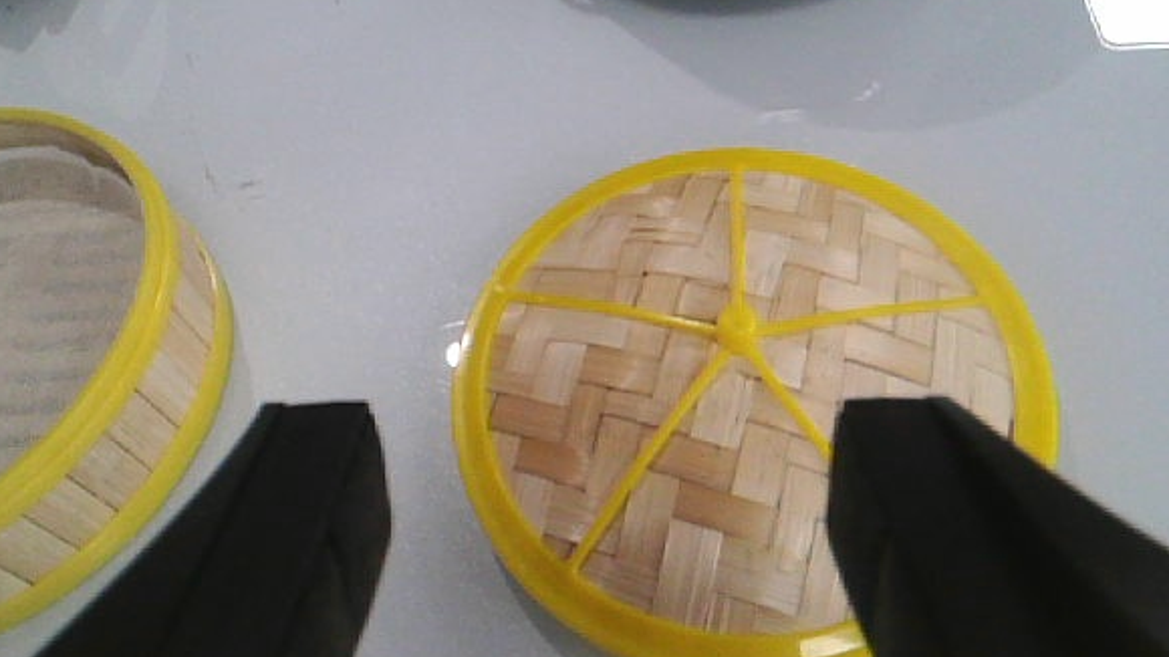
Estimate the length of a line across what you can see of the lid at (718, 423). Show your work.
Real size: about 21.8 cm
Opposite edges: (553, 613), (915, 199)
Size in pixels = sqrt((915 - 553)^2 + (613 - 199)^2) = 550 px
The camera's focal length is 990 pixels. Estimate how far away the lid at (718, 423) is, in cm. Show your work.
Distance from the camera = focal length * real size / size in pixels = 990 * 21.8 / 550 = 39.2 cm
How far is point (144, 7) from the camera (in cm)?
58.6
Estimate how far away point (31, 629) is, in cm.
36.6
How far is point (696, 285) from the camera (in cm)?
38.1
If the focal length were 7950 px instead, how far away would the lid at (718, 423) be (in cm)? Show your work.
Distance from the camera = focal length * real size / size in pixels = 7950 * 21.8 / 550 = 315.1 cm
